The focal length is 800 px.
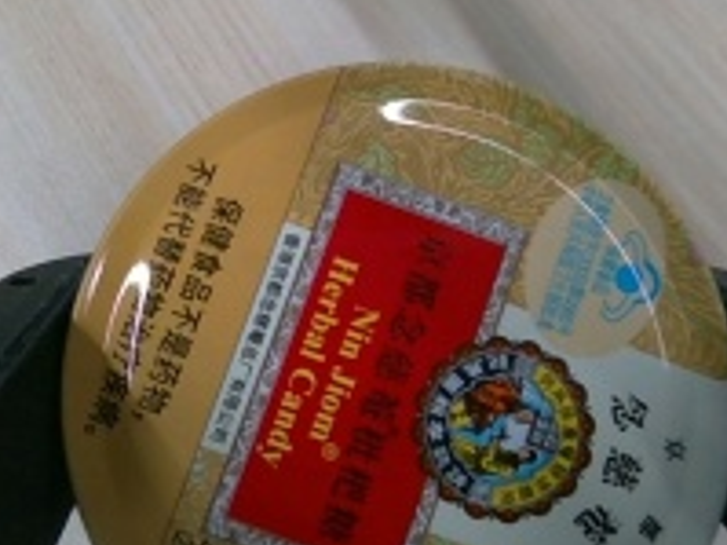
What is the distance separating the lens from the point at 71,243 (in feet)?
0.428

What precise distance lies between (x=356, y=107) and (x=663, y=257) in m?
0.031

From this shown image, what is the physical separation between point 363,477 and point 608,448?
22 millimetres

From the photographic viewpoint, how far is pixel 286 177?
0.239 ft

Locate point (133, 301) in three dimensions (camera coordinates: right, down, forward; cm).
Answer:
(-2.1, 0.3, 7.1)

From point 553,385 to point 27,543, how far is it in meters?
0.050

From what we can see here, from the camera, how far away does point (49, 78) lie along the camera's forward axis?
134 mm

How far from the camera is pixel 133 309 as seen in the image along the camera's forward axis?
7.1 cm

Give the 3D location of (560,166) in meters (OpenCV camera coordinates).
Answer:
(0.018, -0.010, 0.075)

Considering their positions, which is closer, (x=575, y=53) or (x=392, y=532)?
(x=392, y=532)

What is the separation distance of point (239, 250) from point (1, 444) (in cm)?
2.6

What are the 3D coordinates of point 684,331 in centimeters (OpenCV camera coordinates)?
(2.9, 0.5, 7.4)

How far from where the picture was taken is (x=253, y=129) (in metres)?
0.073

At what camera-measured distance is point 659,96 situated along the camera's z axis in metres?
0.142

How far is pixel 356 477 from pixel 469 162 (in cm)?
3.0

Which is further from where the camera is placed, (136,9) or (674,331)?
(136,9)

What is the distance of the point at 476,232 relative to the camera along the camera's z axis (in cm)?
7.4

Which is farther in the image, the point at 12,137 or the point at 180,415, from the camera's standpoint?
the point at 12,137

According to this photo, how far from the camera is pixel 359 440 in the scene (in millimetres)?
71

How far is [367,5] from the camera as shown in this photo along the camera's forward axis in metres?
0.140
